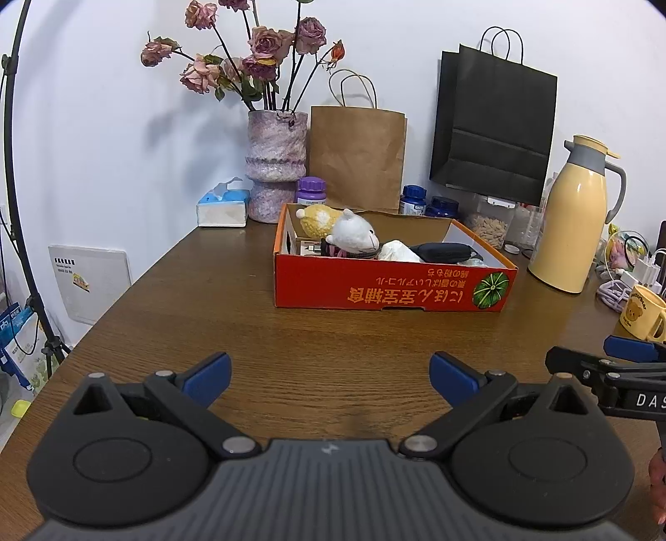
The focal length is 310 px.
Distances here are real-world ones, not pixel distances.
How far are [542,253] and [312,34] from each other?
1.971 ft

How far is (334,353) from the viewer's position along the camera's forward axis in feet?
1.017

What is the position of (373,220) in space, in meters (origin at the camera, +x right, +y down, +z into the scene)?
(0.078, -0.106, 0.566)

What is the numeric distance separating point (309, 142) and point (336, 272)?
428mm

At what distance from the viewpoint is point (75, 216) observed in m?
0.761

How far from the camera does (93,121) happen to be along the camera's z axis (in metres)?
0.628

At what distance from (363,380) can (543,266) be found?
19.10 inches

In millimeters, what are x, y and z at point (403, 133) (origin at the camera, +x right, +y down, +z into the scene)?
(160, -316, 617)

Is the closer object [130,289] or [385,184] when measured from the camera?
[130,289]

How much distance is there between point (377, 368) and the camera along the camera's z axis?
0.295 metres

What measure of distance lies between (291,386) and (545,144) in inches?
27.97

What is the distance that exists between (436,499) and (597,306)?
673 mm

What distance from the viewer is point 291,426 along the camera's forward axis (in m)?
0.224

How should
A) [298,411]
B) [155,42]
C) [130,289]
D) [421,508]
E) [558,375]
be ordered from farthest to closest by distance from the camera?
[155,42]
[130,289]
[298,411]
[558,375]
[421,508]

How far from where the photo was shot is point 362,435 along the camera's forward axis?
22.2cm

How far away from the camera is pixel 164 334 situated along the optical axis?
0.303 metres

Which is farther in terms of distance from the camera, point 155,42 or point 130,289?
point 155,42

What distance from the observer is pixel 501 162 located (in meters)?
0.572

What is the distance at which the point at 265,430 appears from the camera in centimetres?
21.8

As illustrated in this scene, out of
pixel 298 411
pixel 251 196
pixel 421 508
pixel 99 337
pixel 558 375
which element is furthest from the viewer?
pixel 251 196

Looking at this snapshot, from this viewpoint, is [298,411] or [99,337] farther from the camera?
[99,337]

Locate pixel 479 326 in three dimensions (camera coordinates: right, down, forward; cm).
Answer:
(19.6, 6.5, 37.6)

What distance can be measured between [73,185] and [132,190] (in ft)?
0.900
